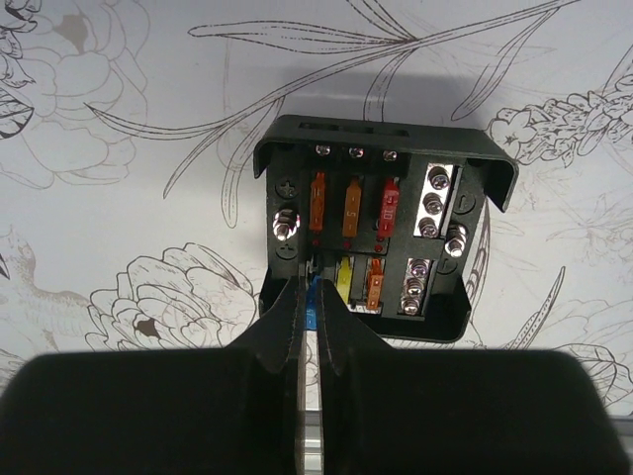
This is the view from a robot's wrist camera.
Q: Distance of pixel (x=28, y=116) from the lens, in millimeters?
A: That's 165 mm.
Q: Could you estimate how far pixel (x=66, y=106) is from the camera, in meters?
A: The camera is 0.161 m from pixel (x=66, y=106).
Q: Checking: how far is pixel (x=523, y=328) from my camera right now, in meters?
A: Around 0.203 m.
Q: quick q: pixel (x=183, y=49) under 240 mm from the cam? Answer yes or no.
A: Yes
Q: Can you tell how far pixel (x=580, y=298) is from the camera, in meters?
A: It's roughly 0.190 m from the lens.
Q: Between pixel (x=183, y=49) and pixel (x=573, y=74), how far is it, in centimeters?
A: About 14.5 cm apart.
